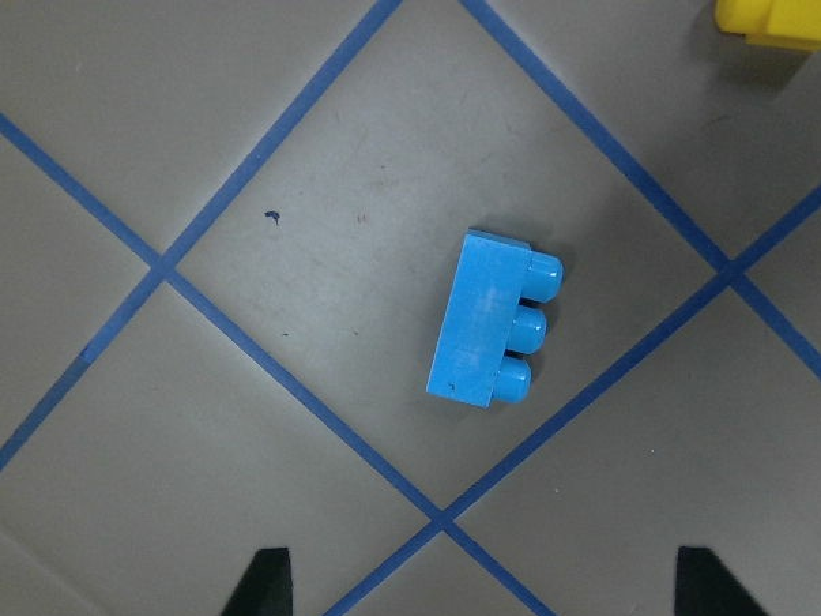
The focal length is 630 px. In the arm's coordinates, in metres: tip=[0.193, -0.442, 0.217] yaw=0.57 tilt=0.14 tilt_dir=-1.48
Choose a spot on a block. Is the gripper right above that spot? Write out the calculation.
Block: at (492, 326)
Where the gripper would land: (486, 349)
Offset right in the picture ≈ 0.003 m
Offset up in the picture ≈ 0.012 m
Picture right, in the arm's axes = (cos(yaw), sin(yaw)) = (cos(0.57), sin(0.57)) = (0.842, 0.540)
Picture up, in the arm's axes = (-sin(yaw), cos(yaw)) = (-0.540, 0.842)
Move = offset right × picture right + offset up × picture up = 0.003 × (0.842, 0.540) + 0.012 × (-0.540, 0.842) = (-0.004, 0.012) m
New position = tip + move = (0.193, -0.442) + (-0.004, 0.012) = (0.189, -0.430) m
Distance to move = √((-0.004)² + 0.012²) = 0.013 m
Lined up (within 0.02 m)? 0.013 < 0.02, so yes
